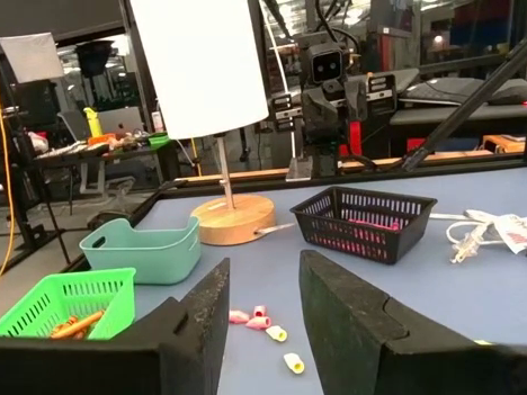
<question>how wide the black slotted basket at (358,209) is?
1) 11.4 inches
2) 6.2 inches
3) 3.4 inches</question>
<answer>2) 6.2 inches</answer>
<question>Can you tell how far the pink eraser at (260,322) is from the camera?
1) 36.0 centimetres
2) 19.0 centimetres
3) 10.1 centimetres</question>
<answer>1) 36.0 centimetres</answer>
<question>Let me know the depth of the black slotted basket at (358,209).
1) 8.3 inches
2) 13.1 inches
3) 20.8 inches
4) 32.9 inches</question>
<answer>3) 20.8 inches</answer>
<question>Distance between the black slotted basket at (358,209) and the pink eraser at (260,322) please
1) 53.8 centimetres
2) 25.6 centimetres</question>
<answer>2) 25.6 centimetres</answer>
